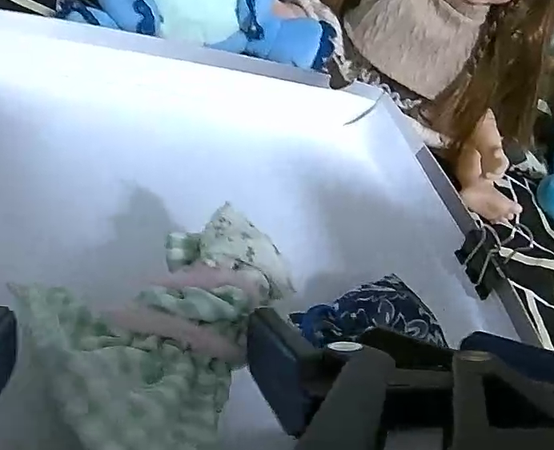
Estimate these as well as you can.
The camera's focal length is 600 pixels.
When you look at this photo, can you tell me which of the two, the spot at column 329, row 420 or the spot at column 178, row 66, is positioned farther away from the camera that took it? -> the spot at column 178, row 66
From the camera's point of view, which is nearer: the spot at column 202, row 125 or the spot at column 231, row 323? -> the spot at column 231, row 323
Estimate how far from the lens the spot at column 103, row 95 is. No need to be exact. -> 28 cm
